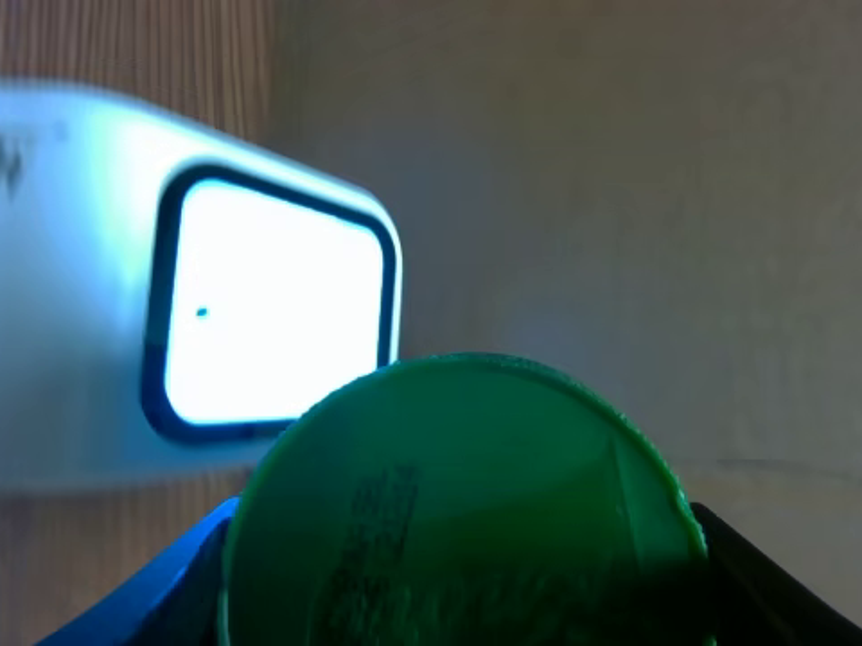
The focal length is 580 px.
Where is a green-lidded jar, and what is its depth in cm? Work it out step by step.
Position in the image: (464, 514)
Opposite edges: (240, 501), (682, 498)
Apparent size = √((682 - 240)² + (501 - 498)²) = 442 px
Physical size ≈ 5.8 cm
Depth = focal length × physical size / apparent size = 580 × 5.8 / 442 = 7.6 cm
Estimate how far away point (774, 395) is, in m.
0.219
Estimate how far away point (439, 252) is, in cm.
26.4
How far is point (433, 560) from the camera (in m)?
0.076
